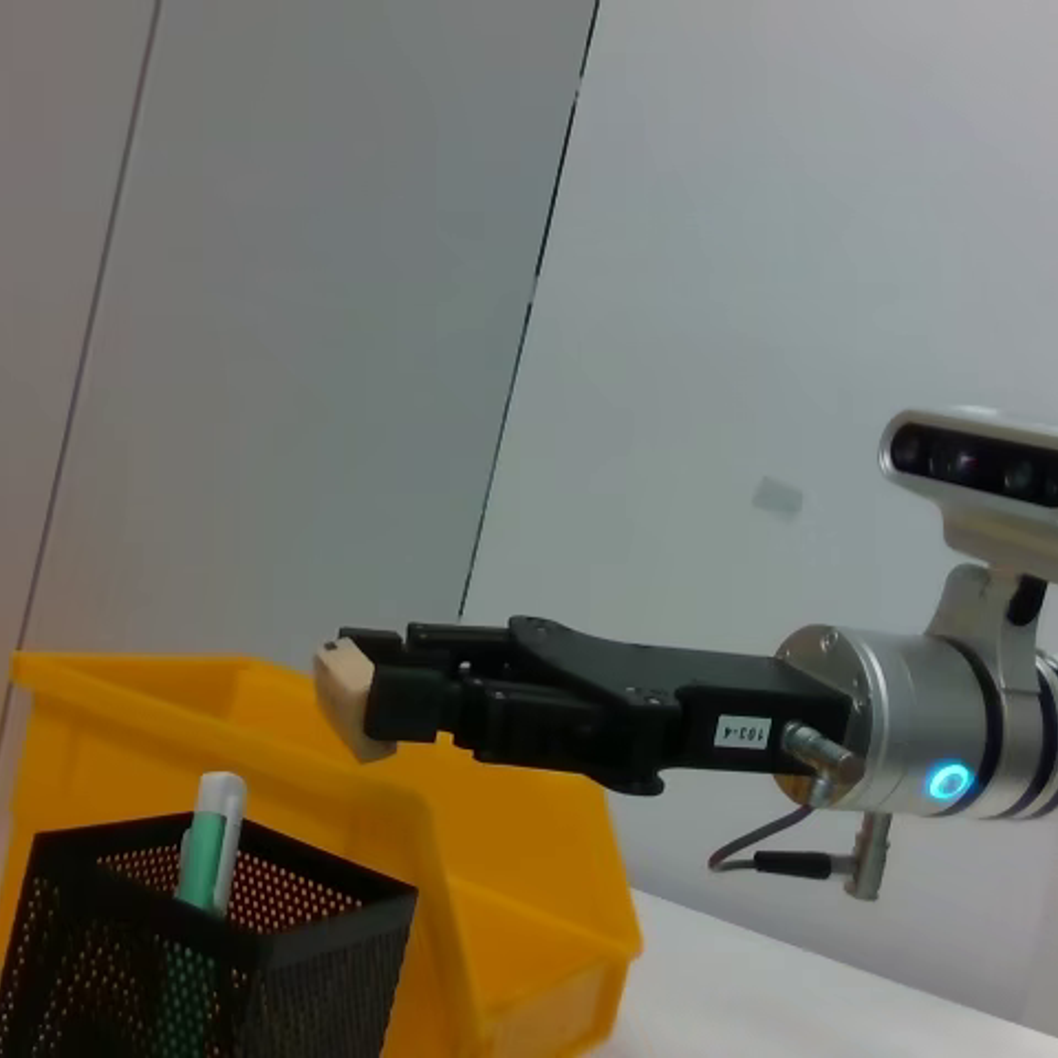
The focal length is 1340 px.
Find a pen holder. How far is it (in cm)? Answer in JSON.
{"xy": [201, 962], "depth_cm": 30.1}
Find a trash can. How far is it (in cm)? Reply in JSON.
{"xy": [486, 884], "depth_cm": 54.6}
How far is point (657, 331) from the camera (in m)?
0.927
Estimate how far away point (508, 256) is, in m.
0.911
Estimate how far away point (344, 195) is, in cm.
72.8
